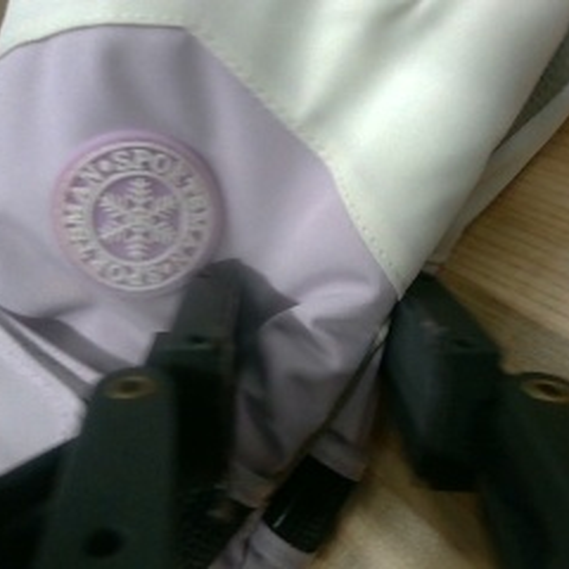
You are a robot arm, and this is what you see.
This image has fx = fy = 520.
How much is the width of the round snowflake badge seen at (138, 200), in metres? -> The round snowflake badge seen at (138, 200): about 0.029 m.
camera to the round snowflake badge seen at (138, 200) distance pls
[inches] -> Looks like 3.6 in.
